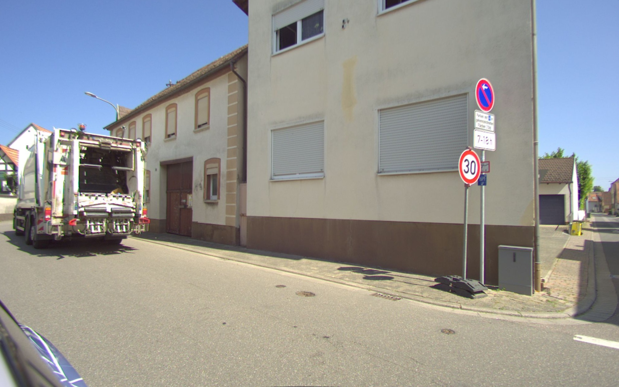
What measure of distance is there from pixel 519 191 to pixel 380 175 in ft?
8.94

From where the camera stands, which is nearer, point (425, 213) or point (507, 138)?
point (507, 138)

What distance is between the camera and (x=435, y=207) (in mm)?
6740

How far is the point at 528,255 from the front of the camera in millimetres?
5496

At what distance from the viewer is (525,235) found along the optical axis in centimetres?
575

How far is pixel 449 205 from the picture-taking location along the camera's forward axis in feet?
21.5

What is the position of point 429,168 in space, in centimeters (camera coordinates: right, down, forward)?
(267, -50, 688)

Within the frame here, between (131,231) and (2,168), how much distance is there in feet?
94.8

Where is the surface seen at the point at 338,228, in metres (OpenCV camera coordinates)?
(0.86, 0.90, 8.16)

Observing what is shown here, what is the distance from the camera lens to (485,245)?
6.06 metres

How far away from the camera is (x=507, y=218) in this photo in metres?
5.92

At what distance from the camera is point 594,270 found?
8392mm

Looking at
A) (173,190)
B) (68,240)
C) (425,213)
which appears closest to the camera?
(425,213)

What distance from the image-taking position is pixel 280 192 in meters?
9.39

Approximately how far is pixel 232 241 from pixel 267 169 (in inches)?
113

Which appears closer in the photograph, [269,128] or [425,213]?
[425,213]

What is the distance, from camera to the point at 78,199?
317 inches

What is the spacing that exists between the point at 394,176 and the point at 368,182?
0.63 metres

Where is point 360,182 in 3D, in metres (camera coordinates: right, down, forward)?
(1.35, -0.25, 7.82)

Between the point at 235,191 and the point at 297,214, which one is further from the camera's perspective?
the point at 235,191

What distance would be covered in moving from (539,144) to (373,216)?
3457mm

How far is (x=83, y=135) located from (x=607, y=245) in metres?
21.5

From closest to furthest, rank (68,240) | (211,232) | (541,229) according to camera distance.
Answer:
(541,229)
(68,240)
(211,232)
